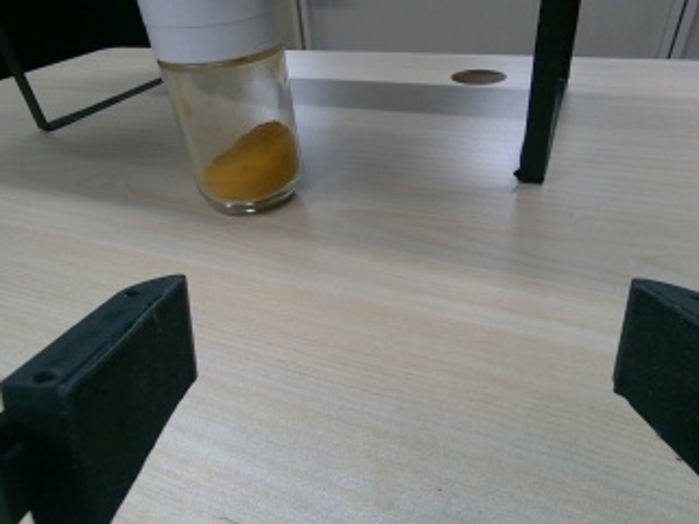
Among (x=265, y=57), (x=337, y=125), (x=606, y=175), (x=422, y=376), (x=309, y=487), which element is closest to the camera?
(x=309, y=487)

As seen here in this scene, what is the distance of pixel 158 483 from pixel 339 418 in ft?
0.199

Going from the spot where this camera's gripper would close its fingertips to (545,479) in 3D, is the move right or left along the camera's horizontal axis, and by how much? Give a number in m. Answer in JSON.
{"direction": "right", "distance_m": 0.048}

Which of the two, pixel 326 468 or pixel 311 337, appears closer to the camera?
pixel 326 468

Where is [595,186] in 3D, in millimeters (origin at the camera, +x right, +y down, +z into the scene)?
(147, -45, 280)

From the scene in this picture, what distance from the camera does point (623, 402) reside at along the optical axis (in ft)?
0.529

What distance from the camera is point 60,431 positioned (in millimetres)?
57

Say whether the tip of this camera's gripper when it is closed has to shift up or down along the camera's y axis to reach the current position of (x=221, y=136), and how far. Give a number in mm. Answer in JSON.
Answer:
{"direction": "up", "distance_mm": 74}

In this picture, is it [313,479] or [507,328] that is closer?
[313,479]

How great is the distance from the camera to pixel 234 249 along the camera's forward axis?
0.252m

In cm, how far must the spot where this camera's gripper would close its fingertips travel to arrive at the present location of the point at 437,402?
7.3

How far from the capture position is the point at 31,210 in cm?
30.6

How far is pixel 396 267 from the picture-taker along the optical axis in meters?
0.229

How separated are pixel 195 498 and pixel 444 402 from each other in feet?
0.283

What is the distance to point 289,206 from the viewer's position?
28.4cm

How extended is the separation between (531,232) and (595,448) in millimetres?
123

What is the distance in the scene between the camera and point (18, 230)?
0.288m

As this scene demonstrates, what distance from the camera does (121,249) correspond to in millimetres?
262

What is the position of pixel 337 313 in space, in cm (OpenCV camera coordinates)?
(-0.5, 2.2, 20.7)

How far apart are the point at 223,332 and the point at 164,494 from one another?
0.070m

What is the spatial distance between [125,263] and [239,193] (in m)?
0.071

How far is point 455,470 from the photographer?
0.147 metres

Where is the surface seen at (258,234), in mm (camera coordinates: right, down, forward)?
(-49, -15, 262)

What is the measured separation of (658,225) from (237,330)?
0.219m

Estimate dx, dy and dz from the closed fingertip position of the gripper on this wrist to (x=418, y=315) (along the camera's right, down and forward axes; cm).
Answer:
(1.8, 1.6, 9.0)

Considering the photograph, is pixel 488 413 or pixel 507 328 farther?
pixel 507 328

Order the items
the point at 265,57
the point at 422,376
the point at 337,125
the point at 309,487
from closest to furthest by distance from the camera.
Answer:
the point at 309,487, the point at 422,376, the point at 265,57, the point at 337,125
